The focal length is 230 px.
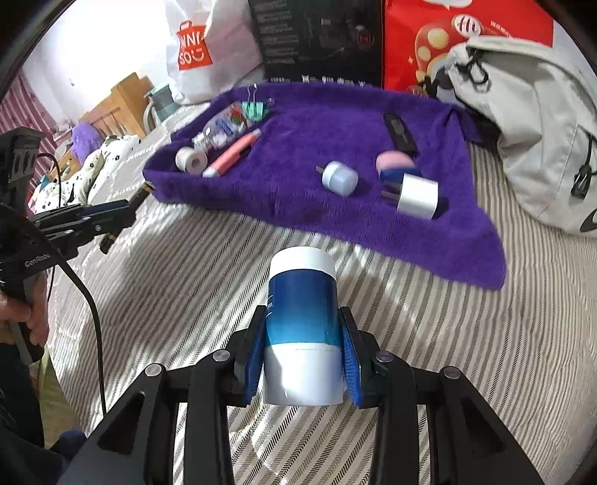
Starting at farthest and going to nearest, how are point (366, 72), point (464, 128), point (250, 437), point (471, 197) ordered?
point (366, 72) → point (464, 128) → point (471, 197) → point (250, 437)

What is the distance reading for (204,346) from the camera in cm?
14.6

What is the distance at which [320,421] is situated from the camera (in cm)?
11.2

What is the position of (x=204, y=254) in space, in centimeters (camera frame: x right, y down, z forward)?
(-8.5, 0.0, 18.4)

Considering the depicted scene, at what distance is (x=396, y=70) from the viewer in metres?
0.22

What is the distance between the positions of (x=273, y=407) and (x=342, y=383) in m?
0.06

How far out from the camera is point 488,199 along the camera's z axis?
169 mm

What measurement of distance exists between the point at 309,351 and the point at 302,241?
0.10 metres

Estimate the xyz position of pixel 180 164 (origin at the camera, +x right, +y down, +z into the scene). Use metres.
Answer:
(-0.139, -0.101, 0.218)

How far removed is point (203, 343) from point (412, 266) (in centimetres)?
16.2

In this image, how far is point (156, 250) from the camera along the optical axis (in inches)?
7.74

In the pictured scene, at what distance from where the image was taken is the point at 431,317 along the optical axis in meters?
0.13

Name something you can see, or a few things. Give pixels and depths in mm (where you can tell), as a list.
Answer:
- blue-and-white bottle (303, 325): 91 mm
- pale round plug (340, 178): 170 mm
- grey backpack (522, 123)
- white charger (416, 197): 145 mm

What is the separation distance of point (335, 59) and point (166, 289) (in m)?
0.37

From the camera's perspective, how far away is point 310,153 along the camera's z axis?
218 millimetres

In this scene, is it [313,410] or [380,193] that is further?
[380,193]

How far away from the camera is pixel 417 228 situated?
0.13m

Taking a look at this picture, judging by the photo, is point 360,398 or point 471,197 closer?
point 360,398
